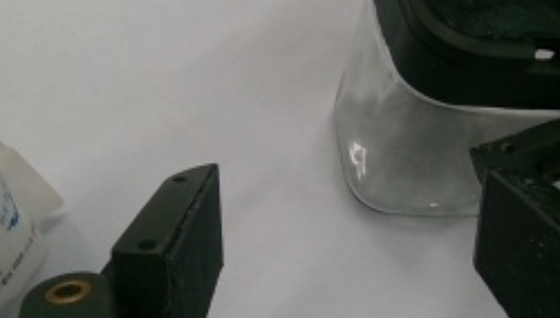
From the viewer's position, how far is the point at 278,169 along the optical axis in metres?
0.205

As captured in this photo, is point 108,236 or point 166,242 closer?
point 166,242

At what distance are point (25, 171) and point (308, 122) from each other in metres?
0.115

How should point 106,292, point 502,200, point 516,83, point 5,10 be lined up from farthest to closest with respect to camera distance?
point 5,10 → point 516,83 → point 502,200 → point 106,292

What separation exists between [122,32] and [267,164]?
96mm

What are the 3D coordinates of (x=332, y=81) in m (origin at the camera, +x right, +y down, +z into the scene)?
(0.026, -0.037, 0.238)

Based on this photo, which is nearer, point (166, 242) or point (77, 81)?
point (166, 242)

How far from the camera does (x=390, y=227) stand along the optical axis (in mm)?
197

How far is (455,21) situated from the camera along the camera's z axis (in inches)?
5.39

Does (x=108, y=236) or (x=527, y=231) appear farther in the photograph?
(x=108, y=236)

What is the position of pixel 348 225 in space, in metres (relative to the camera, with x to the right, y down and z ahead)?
(0.028, 0.027, 0.195)

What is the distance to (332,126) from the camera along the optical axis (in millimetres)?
223

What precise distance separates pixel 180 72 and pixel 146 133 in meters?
0.037

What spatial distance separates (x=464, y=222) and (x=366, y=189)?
47 mm

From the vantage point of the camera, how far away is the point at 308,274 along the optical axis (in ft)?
0.591

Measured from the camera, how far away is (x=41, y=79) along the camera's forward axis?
0.698ft

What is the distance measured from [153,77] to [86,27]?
0.042m

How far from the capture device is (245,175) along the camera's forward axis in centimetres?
20.1

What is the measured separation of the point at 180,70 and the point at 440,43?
0.423 ft

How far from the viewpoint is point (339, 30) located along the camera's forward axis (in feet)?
0.853

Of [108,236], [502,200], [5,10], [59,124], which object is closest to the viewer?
[502,200]

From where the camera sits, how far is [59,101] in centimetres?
20.8

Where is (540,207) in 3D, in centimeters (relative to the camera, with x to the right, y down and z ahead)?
(4.5, 0.8, 8.2)
